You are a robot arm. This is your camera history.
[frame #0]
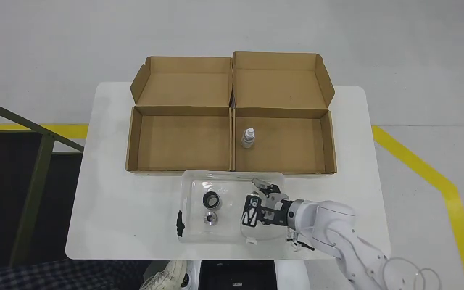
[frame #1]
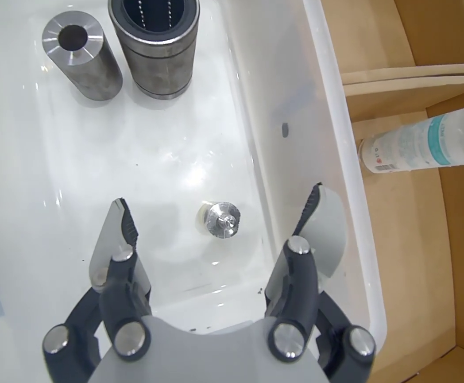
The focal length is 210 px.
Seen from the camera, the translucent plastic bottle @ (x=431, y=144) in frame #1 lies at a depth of 6in.
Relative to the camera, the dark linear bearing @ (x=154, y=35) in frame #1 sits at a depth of 4in.
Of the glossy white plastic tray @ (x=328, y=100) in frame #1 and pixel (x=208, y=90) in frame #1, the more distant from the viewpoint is pixel (x=208, y=90) in frame #1.
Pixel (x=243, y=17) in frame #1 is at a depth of 7in.
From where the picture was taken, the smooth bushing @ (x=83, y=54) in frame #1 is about 5in away.
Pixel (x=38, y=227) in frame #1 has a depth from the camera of 6in.
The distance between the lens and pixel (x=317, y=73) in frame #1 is 4in.
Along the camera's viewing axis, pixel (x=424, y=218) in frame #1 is 10in out.
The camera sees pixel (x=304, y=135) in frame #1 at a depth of 5in.
